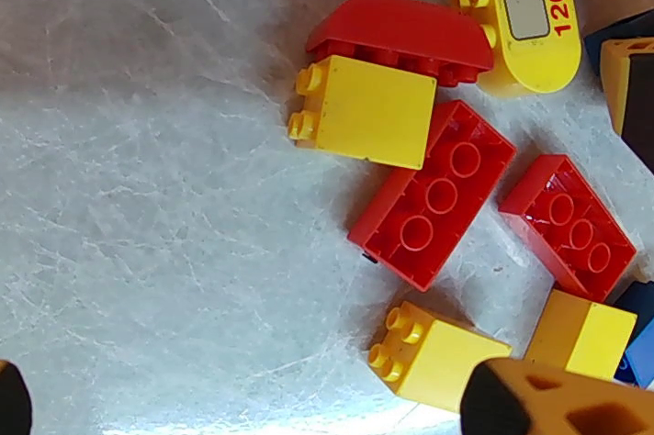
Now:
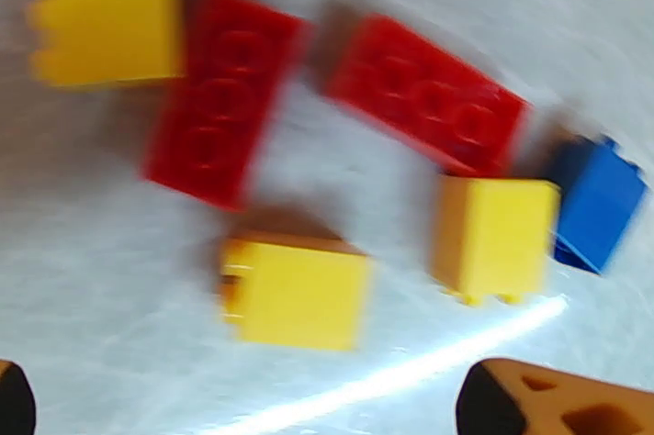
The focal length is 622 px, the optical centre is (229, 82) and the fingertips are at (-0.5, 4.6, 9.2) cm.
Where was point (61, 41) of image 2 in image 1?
[332, 111]
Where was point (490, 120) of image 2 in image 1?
[609, 257]
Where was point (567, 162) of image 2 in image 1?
[643, 299]
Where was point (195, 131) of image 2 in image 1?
[413, 217]
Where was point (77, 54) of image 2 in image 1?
[344, 128]
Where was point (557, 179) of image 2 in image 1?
[637, 312]
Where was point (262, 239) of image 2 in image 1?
[427, 314]
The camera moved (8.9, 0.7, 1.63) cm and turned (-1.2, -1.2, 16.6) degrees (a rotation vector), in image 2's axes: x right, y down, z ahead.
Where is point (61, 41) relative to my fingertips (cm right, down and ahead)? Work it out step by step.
Same point in image 1: (332, 111)
Lens distortion: small
Corrected for the turn = (332, 111) rotated by (1.2, 1.2, -16.6) degrees = (347, 66)
Disparity in x = 347 − 61 = 286 px
Pixels from centre = 347 − 229 = 118 px
Depth = (focal length × move right − pixels from centre × move ahead) / disparity = (622 × 8.9 − 118 × 1.63) / 286 = (5535.8 − 192.34) / 286 = 5343.46 / 286 = 18.7 cm
Right of the camera ≈ -5.2 cm
Down from the camera ≈ -1.3 cm
From the fingertips = (right, down, depth) − fingertips = (-5.2, -1.3, 18.7) − (-0.5, 4.6, 9.2) = (-4.7, -5.9, 9.5) cm
Between the fingers? no
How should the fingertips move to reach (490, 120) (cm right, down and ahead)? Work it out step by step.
Same point in image 1: (609, 257)
Lens distortion: too large to triangulate
Estimated depth ≈ 19.3 cm
Right of the camera ≈ 8.7 cm
Down from the camera ≈ 1.3 cm
From the fingertips = (right, down, depth) − fingertips = (8.7, 1.3, 19.3) − (-0.5, 4.6, 9.2) = (9.2, -3.3, 10.1) cm
Between the fingers? no
